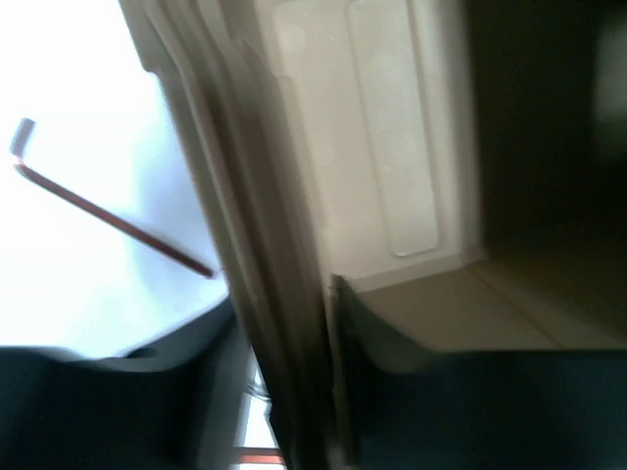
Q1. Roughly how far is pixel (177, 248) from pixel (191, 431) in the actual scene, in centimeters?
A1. ~21.0 cm

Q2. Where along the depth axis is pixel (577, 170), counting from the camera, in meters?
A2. ~0.258 m

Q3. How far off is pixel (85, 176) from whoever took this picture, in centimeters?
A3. ~24.8 cm

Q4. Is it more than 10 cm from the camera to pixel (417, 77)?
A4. Yes

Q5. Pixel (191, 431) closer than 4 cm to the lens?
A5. No

